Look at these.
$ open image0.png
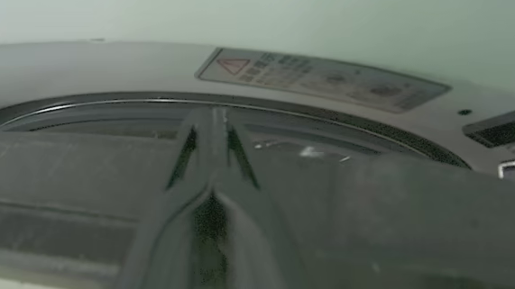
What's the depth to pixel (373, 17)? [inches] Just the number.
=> 4.2
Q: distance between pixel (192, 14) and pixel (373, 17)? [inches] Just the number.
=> 1.7
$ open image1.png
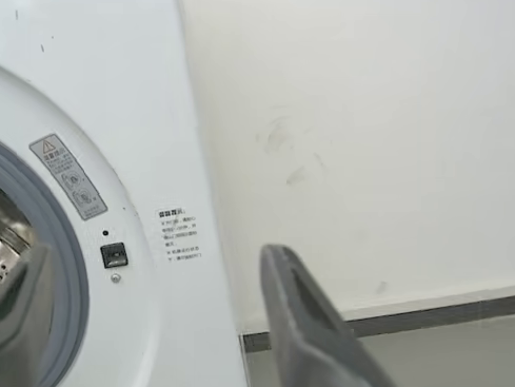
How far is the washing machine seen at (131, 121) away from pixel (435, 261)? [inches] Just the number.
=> 34.3
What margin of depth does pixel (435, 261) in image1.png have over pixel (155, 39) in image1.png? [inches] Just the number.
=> 28.8
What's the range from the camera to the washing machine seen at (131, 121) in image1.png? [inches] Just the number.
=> 16.3
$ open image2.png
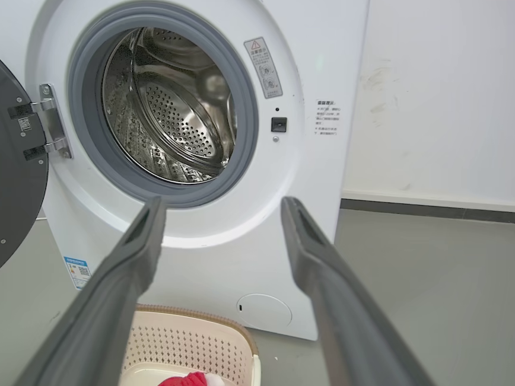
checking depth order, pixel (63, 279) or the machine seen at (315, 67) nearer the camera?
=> machine seen at (315, 67)
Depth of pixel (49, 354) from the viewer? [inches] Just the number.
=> 2.1
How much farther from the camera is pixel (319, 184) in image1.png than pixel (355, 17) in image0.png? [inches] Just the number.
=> 37.7
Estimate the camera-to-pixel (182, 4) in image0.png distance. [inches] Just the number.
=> 4.1
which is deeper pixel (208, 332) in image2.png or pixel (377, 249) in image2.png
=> pixel (377, 249) in image2.png
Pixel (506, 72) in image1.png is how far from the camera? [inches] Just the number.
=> 41.3
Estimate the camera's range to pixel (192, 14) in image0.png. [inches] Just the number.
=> 4.2
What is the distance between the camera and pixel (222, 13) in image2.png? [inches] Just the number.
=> 15.0
